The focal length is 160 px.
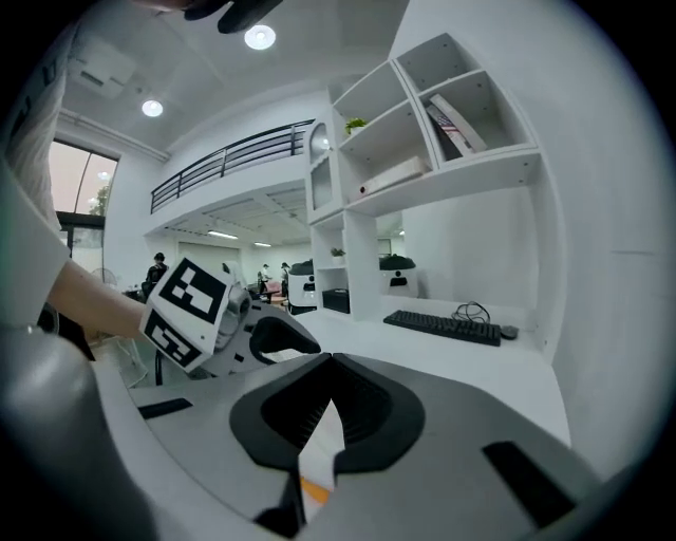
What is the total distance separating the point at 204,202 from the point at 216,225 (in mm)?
1249

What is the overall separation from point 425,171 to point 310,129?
83.3 cm

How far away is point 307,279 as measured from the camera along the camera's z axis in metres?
1.439

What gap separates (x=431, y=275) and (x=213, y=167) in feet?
13.926

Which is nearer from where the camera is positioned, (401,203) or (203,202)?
(401,203)

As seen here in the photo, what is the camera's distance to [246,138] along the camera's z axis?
7.650 feet

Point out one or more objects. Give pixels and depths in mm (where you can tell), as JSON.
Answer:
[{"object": "screwdriver", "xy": [314, 487]}, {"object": "black keyboard", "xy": [443, 328], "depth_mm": 475}]

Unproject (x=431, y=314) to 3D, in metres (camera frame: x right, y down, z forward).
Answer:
(0.427, 0.173, 0.618)

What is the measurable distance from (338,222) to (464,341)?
754mm

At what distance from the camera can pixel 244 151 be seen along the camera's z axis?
239.8 centimetres

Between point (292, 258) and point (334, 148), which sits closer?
point (334, 148)

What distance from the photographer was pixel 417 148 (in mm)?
572

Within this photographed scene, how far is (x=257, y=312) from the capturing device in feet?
0.605

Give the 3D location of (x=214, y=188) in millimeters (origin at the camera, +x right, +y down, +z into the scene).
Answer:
(-2259, -1646, 2401)

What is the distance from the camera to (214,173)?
2500mm

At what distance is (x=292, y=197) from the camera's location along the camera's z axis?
3.017 m

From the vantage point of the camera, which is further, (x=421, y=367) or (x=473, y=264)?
(x=473, y=264)

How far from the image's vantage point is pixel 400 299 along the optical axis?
750 millimetres
